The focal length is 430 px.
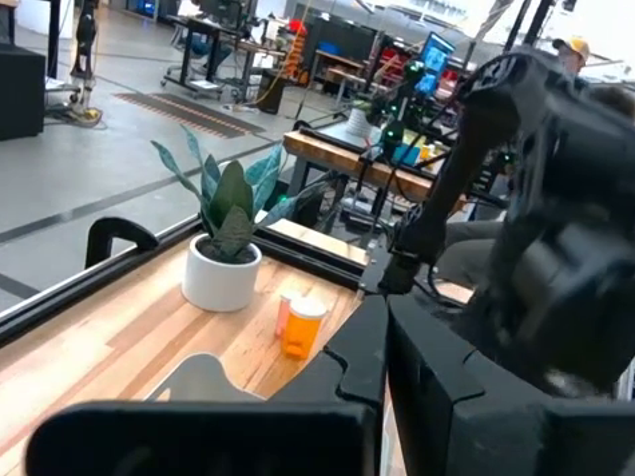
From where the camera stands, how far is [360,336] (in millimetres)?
80

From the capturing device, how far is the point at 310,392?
0.061 metres

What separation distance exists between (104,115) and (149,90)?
51.82 inches

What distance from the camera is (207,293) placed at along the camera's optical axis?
0.597 m

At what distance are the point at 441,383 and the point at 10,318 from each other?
0.545 meters

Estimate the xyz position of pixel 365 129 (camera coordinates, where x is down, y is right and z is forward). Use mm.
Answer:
(-552, 247, 2187)

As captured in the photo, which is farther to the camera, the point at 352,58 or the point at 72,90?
the point at 352,58

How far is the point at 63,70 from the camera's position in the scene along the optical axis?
14.084 ft

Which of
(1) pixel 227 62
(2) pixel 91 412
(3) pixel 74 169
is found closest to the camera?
(2) pixel 91 412

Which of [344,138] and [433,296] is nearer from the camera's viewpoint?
[433,296]

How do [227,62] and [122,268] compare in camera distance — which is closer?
[122,268]

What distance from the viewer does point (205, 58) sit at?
17.623 ft

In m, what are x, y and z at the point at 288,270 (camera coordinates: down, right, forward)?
(0.058, -0.050, 0.771)

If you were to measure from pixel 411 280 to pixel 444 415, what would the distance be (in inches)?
27.47

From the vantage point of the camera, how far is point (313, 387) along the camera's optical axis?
62 millimetres

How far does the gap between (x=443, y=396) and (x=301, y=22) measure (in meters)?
5.015

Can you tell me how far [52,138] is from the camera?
3476 mm

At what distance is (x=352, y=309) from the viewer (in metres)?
0.712

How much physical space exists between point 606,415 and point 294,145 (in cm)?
190.4

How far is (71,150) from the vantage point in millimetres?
3367

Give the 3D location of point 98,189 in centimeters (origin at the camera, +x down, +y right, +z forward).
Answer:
(-31.3, -140.0, 289.1)

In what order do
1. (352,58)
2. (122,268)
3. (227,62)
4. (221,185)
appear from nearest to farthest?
(221,185) < (122,268) < (352,58) < (227,62)

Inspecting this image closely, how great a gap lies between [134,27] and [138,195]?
150.69 inches
